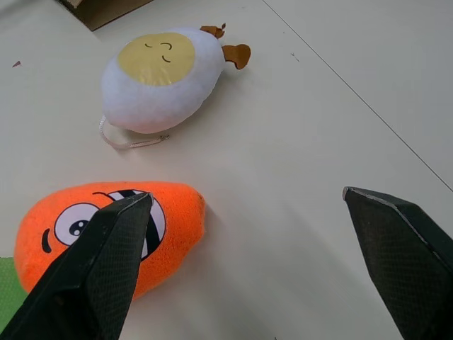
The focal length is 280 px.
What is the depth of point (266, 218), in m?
0.198
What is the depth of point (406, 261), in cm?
6.8
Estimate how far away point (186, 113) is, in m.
0.205
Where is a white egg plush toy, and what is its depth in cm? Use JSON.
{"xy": [159, 79], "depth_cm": 18.8}
